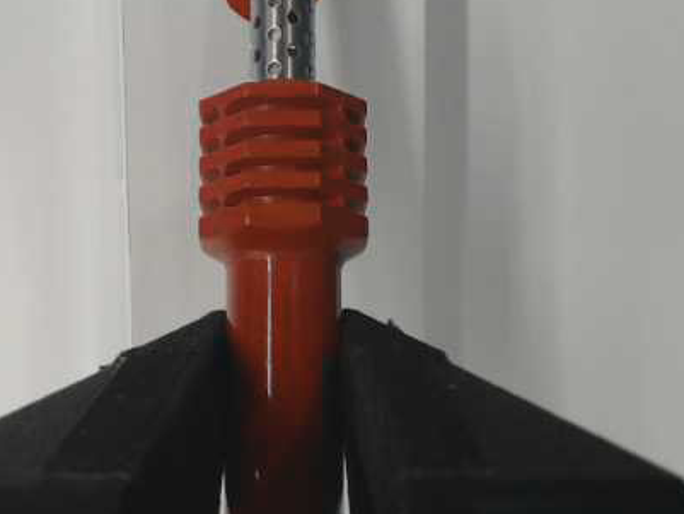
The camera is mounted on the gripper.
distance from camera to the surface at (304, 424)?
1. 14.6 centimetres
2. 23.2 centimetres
1. 14.6 centimetres
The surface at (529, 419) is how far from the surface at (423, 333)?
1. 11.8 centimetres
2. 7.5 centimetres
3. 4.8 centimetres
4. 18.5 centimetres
1. 11.8 centimetres
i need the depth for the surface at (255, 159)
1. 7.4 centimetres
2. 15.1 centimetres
2. 15.1 centimetres
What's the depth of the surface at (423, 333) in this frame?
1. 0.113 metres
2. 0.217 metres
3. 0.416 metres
2. 0.217 metres
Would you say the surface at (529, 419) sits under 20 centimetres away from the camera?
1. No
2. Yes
2. Yes
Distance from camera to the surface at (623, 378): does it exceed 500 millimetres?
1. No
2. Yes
1. No
